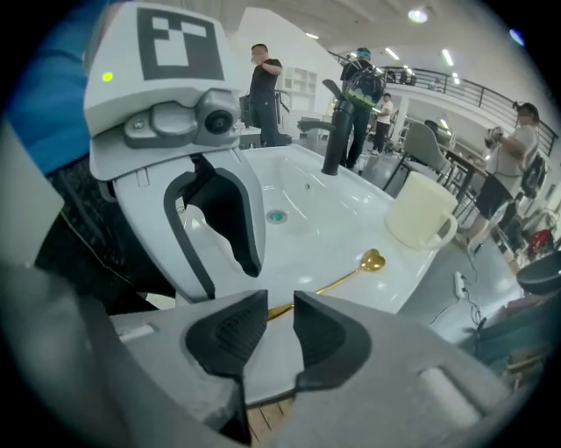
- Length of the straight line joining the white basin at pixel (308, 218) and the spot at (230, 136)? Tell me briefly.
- About 27 cm.
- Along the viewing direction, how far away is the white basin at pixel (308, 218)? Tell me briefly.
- That's 34 cm.
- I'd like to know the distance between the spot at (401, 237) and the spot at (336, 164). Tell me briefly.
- 23 cm or so.
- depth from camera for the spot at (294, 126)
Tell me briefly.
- The depth is 279 cm.
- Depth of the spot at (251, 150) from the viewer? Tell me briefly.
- Roughly 49 cm.
